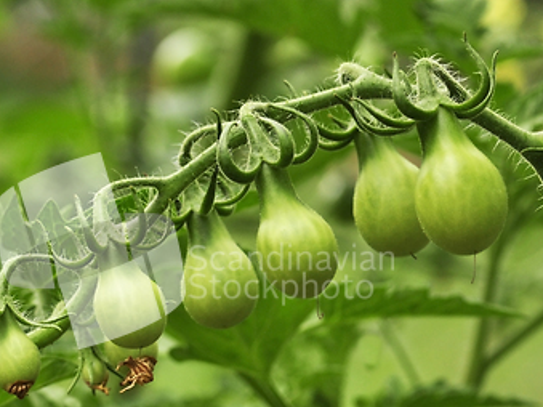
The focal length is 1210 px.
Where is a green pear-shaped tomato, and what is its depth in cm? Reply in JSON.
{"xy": [457, 189], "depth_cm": 28.7}
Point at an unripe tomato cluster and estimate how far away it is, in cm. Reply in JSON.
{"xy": [284, 250], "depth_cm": 29.6}
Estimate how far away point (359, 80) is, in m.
0.299
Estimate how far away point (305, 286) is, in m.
0.302
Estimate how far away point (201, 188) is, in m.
0.314
